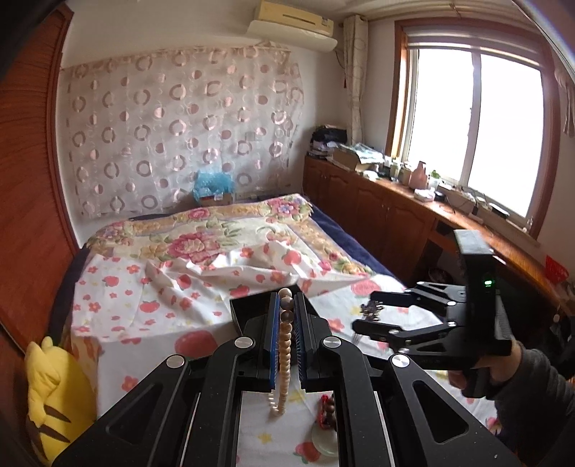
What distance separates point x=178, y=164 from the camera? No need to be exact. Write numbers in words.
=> one hundred seventy centimetres
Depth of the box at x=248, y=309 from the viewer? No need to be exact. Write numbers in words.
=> thirty-seven centimetres
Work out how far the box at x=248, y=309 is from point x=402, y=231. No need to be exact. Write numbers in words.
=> one hundred thirty-six centimetres
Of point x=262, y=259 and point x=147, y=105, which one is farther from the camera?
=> point x=147, y=105
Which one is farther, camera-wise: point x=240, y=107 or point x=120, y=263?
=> point x=240, y=107
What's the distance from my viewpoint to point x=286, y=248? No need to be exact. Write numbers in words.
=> ninety centimetres
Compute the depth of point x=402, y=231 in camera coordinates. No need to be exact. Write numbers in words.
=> one hundred thirty-nine centimetres
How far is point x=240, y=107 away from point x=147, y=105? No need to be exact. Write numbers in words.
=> eighty-four centimetres
